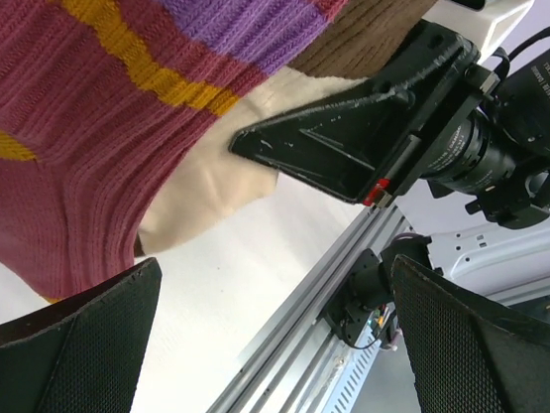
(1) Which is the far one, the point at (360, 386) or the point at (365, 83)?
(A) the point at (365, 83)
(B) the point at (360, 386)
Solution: B
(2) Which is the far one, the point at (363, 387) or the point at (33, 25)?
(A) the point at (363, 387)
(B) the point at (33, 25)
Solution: A
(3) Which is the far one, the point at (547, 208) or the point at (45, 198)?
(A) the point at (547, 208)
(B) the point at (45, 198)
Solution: A
